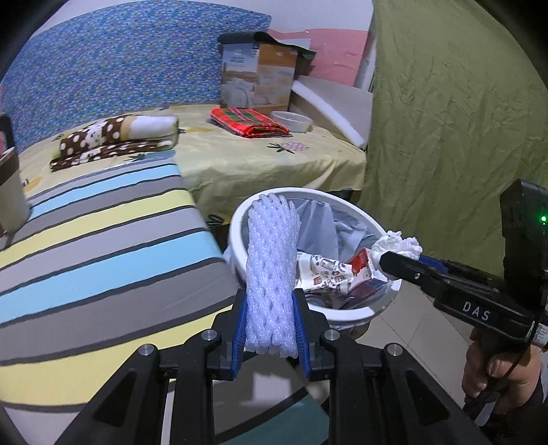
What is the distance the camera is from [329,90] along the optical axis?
3.114 feet

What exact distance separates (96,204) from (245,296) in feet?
0.98

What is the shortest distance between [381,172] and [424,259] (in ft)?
2.86

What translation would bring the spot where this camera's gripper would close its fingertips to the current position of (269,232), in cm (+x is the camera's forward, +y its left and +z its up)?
(0.4, 0.1, 3.9)

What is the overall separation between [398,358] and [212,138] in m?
0.82

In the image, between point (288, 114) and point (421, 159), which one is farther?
point (288, 114)

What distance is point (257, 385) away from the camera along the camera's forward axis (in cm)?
13.4

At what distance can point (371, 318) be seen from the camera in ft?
0.65

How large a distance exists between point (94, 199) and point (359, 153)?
99.6 centimetres

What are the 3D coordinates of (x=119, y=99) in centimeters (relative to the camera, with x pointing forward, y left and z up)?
(80.4, 92.6, 85.1)

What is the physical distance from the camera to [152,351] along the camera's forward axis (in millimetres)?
64

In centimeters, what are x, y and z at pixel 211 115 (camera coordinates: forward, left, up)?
(87.1, 29.3, 60.6)

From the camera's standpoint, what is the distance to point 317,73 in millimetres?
1021

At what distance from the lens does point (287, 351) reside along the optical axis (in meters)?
0.10

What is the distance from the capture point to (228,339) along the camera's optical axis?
0.254 feet

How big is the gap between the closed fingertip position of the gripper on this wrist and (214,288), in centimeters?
8.3

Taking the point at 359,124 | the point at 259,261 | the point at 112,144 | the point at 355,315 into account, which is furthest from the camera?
the point at 359,124

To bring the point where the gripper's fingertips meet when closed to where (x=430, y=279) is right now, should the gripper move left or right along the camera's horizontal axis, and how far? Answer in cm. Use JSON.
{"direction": "right", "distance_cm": 10.8}

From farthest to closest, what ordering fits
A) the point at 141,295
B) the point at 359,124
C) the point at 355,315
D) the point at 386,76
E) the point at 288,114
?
the point at 288,114 > the point at 359,124 > the point at 386,76 > the point at 355,315 > the point at 141,295

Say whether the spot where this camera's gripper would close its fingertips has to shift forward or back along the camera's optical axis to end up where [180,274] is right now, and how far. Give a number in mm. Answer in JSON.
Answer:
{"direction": "forward", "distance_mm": 64}

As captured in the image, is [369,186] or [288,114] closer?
[369,186]

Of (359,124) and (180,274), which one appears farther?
(359,124)

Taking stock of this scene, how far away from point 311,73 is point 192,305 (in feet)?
4.87

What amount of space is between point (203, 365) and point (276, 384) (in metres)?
0.11

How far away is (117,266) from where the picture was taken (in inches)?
7.09

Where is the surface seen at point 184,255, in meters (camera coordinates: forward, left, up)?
(0.213, 0.094, -0.016)

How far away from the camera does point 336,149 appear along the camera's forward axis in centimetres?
83.8
